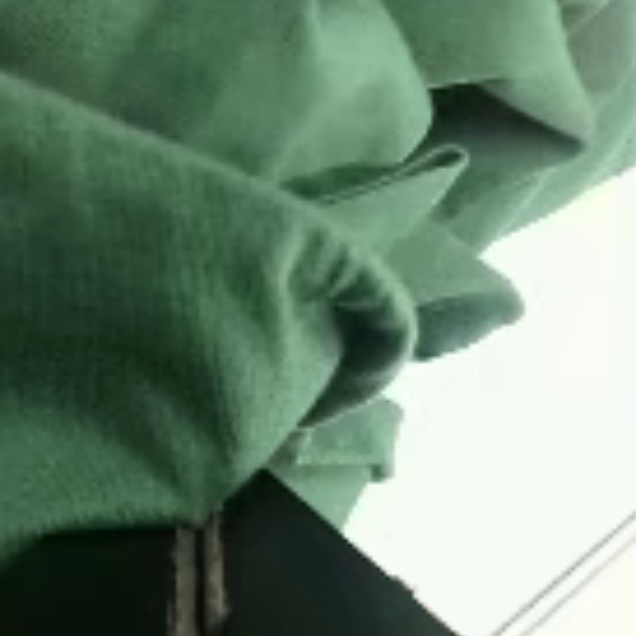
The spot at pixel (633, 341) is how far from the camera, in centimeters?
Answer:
Roughly 41.6 centimeters
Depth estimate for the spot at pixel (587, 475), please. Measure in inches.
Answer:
Roughly 17.0 inches
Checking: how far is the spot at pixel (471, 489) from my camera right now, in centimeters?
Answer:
Roughly 37.4 centimeters
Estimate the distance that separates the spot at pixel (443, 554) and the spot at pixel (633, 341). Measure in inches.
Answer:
Roughly 4.2 inches
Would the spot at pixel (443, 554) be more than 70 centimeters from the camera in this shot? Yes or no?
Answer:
No
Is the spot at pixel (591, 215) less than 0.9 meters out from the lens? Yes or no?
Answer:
Yes
